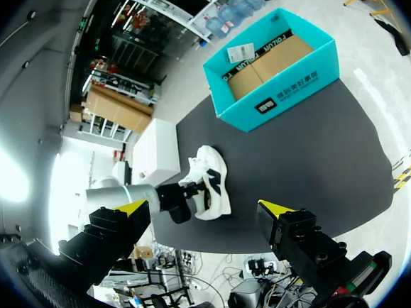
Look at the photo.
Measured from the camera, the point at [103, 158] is 4.2 m away.
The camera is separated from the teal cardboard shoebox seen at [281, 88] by 0.3 m.
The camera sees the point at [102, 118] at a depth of 3.9 m.
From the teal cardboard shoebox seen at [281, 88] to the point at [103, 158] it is 5.3 m.
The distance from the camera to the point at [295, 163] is 0.4 m.
